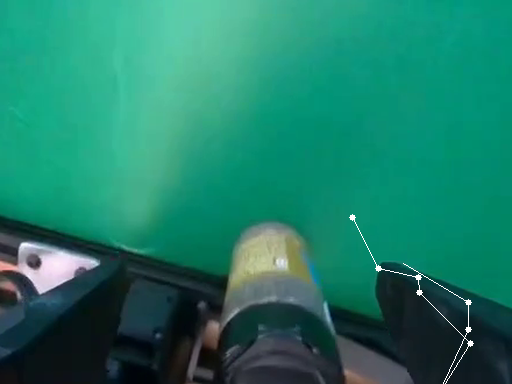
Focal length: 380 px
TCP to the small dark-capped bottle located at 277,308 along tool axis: 1.8 cm
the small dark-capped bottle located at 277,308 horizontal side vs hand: right
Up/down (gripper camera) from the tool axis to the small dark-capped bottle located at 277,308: down
